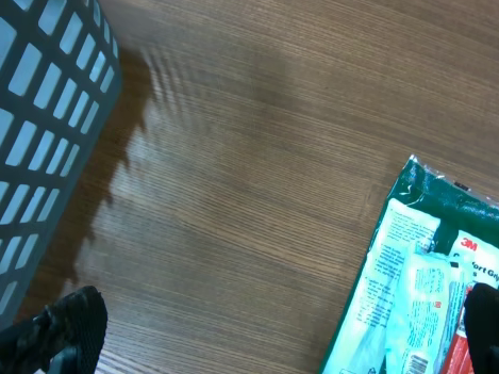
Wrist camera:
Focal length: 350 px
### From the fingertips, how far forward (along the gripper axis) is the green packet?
The remaining forward travel before the fingers are even with the green packet is 8.1 in.

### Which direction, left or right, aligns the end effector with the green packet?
To reach the green packet, the hand has to go right.

